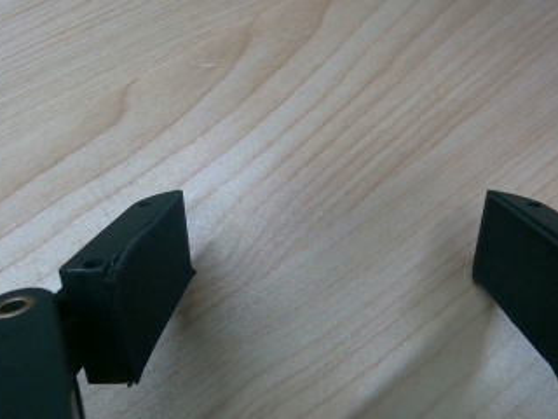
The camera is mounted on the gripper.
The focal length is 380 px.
Question: How far does the camera sit from pixel (459, 180) (centimeters)? Digits only.
Answer: 11.0

Question: Say the depth of pixel (30, 63). (in centimeters) Digits only.
Answer: 14.1

Question: How far would I have to move to get from pixel (171, 105) to pixel (30, 63) in a straight line (centimeters)? Digits only.
Answer: 5.8

